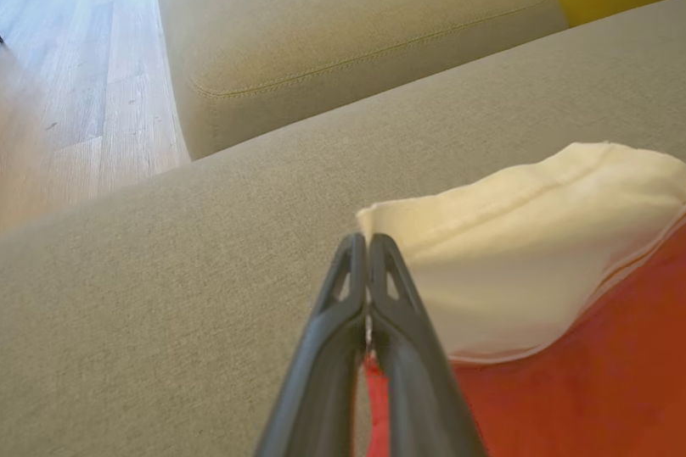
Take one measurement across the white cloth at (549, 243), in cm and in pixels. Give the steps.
Actual span ≈ 6.1 cm
Opposite edges: (525, 164), (573, 322)
Span in the image = √((573 - 525)² + (322 - 164)²) = 165 px
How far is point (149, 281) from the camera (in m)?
0.248
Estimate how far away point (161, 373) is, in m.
0.204
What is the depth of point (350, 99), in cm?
52.1
